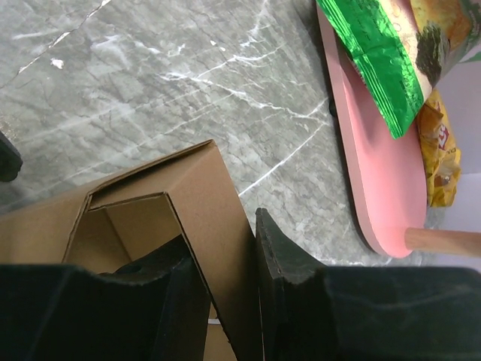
The cardboard @ (106,223) is located 0.085 metres from the end effector's fingertips.
The off-center distance of the yellow bag @ (441,154) from the gripper centerline is 0.311 metres right.
Only counting the approach direction, the yellow bag @ (441,154) is forward of the fingertip plane by 0.246 metres.
